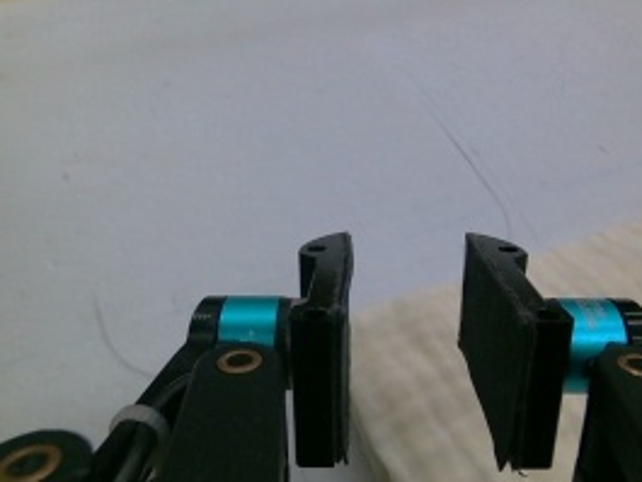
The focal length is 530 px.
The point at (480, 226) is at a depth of 0.190 metres.
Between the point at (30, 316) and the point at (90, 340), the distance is 0.022 metres.
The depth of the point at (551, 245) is 0.184 metres.
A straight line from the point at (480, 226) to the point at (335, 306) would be 0.128 metres long.
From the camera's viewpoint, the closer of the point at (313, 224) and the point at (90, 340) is the point at (90, 340).
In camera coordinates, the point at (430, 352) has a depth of 0.158 metres.
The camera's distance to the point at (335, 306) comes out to 0.076 metres.
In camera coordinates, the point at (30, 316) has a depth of 0.165 metres.
